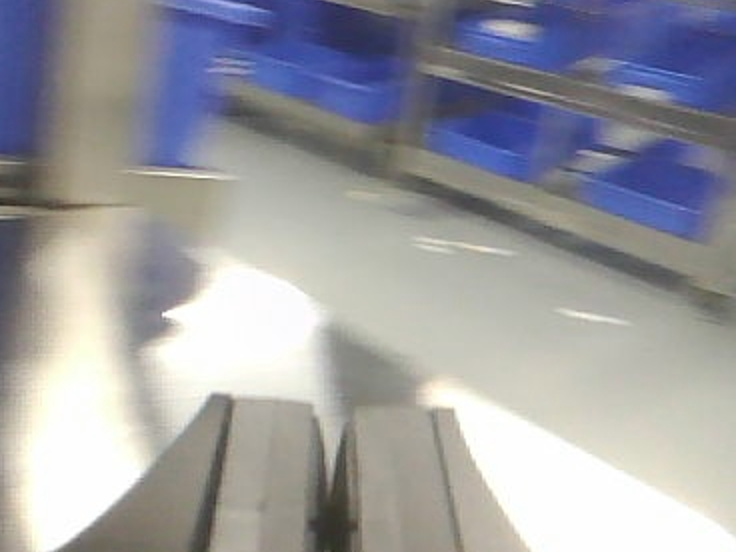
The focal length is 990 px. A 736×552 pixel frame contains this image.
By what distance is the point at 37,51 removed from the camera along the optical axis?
26.82 inches

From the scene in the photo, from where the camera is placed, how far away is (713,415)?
2.369 meters

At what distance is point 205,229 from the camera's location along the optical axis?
2.693 ft

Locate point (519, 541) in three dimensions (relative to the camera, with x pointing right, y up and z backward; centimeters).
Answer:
(1.4, -2.4, -9.2)

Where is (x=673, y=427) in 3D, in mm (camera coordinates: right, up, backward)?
(677, -335, -2269)

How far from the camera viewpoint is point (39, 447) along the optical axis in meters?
0.407

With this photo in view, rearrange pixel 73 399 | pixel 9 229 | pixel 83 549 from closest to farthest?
pixel 83 549
pixel 73 399
pixel 9 229

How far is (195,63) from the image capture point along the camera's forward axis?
0.760 metres

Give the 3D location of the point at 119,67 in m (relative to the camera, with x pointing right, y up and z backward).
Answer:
(-0.173, 0.145, -0.673)

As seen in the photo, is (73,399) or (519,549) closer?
(519,549)

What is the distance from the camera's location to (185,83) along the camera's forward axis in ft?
2.497

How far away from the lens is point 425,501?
9.6 centimetres

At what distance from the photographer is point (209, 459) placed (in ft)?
0.336

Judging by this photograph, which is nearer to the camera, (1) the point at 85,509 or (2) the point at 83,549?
(2) the point at 83,549

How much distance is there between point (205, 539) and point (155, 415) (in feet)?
1.229

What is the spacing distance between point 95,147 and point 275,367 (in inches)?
10.16

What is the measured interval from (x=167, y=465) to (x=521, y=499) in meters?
0.386

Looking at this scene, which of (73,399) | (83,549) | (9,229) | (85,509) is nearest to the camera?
(83,549)

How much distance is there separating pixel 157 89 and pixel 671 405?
1.901 meters

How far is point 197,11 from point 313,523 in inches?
27.34

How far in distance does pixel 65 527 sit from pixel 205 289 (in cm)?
25.5

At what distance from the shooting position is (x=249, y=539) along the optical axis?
0.292 feet

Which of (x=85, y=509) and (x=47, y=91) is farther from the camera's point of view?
(x=47, y=91)
